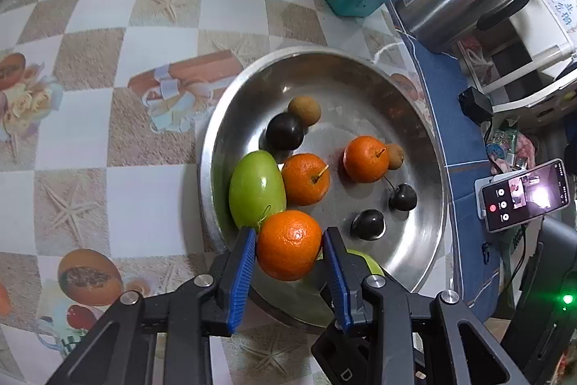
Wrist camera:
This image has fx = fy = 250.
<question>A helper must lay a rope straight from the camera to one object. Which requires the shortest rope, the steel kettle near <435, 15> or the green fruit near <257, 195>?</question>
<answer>the green fruit</answer>
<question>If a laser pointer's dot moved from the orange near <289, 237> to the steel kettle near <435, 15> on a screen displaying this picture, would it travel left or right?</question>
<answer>right</answer>
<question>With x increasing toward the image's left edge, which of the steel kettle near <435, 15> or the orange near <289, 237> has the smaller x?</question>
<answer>the steel kettle</answer>
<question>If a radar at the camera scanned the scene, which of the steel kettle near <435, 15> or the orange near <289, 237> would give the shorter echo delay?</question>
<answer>the orange</answer>
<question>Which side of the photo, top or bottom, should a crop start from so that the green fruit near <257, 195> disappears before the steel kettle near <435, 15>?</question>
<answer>bottom</answer>
